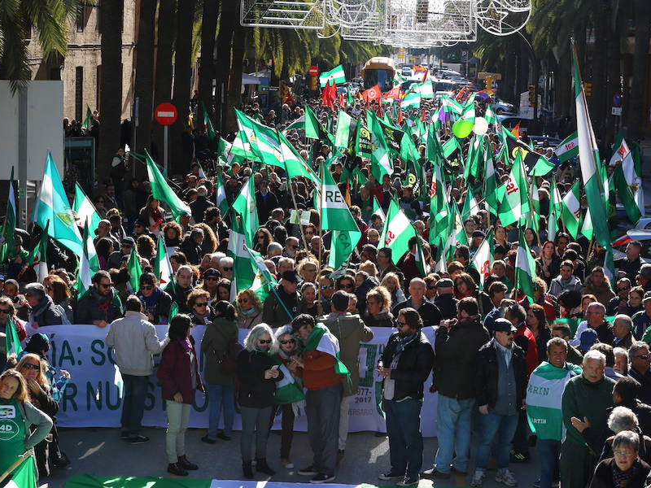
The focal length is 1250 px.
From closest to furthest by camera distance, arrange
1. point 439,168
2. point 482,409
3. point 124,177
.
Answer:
point 482,409 → point 439,168 → point 124,177

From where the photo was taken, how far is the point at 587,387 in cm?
870

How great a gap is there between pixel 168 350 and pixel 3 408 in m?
1.97

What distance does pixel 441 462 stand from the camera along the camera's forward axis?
10.1 metres

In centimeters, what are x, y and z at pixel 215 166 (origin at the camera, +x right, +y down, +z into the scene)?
(-251, -177, 2850)

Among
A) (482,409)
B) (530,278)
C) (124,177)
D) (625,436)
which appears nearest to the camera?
(625,436)

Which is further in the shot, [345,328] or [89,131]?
[89,131]

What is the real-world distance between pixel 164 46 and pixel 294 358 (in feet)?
67.1

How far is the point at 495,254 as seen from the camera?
15.1 meters

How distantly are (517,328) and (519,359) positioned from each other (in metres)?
0.65

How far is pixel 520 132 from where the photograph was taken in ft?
139

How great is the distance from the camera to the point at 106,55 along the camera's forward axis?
25228mm

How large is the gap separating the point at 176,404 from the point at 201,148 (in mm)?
23074

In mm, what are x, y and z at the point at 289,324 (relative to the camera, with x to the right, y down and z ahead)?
(-323, 715, 11169)

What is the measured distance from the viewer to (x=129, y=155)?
27.8m

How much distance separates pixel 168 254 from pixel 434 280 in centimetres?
349

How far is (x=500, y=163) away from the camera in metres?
26.7

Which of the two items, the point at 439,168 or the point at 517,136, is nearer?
the point at 439,168

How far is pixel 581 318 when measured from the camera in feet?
39.9

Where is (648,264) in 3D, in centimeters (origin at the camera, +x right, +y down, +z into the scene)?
(355, 23, 1373)

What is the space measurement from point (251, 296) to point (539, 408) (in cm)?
318

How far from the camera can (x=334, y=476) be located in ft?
33.2

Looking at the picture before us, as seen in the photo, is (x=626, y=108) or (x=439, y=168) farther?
(x=626, y=108)
